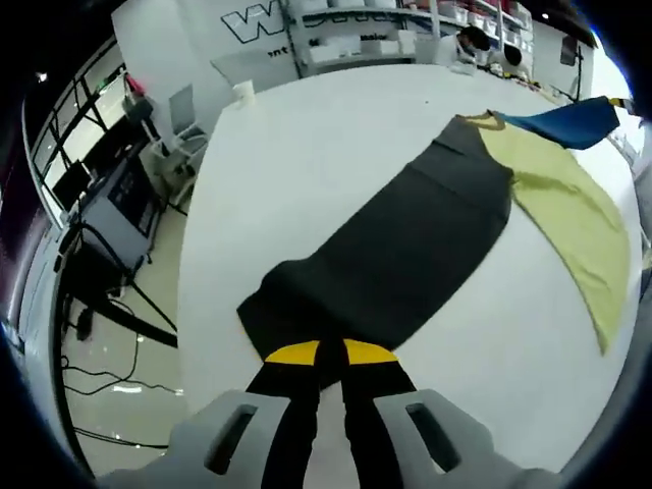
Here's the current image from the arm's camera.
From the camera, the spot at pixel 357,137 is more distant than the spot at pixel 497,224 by 0.133 m.
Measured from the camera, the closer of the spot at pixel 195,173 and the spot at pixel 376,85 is the spot at pixel 376,85.
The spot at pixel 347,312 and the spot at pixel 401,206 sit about 0.113 m from each other.
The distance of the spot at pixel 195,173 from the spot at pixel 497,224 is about 2.171 m.
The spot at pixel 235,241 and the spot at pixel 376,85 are 0.571 m apart.
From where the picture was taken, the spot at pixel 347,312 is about 0.146 m away.
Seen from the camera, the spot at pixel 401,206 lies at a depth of 0.197 m.
